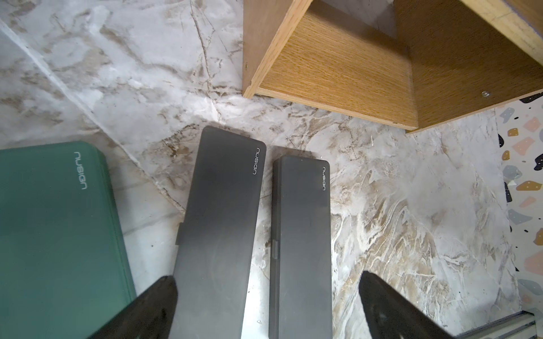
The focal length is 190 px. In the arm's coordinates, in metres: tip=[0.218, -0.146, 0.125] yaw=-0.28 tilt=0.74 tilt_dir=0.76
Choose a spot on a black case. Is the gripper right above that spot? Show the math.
Black case: at (300, 267)
Going straight down, the gripper lands at: (226, 249)
Offset right in the image ≈ 0.081 m
Offset up in the image ≈ -0.024 m
Image right, in the arm's axes = (cos(yaw), sin(yaw)) = (cos(-0.28), sin(-0.28)) = (0.961, -0.276)
Image up, in the arm's axes = (-sin(yaw), cos(yaw)) = (0.276, 0.961)
Move = offset right × image right + offset up × image up = 0.081 × (0.961, -0.276) + (-0.024) × (0.276, 0.961) = (0.071, -0.045) m
Goal = tip + move = (0.218, -0.146) + (0.071, -0.045) = (0.289, -0.191) m
Distance to move = √(0.071² + (-0.045)²) = 0.084 m
Lined up (within 0.02 m)? 0.084 ≥ 0.02, so no
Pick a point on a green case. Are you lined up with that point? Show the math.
Green case: at (66, 284)
Going straight down, the gripper lands at: (226, 249)
Offset right in the image ≈ -0.112 m
Offset up in the image ≈ -0.013 m
Image right, in the arm's axes = (cos(yaw), sin(yaw)) = (cos(-0.28), sin(-0.28)) = (0.961, -0.276)
Image up, in the arm's axes = (-sin(yaw), cos(yaw)) = (0.276, 0.961)
Move = offset right × image right + offset up × image up = -0.112 × (0.961, -0.276) + (-0.013) × (0.276, 0.961) = (-0.111, 0.018) m
Goal = tip + move = (0.218, -0.146) + (-0.111, 0.018) = (0.107, -0.128) m
Distance to move = √((-0.111)² + 0.018²) = 0.112 m
Lined up (within 0.02 m)? 0.112 ≥ 0.02, so no
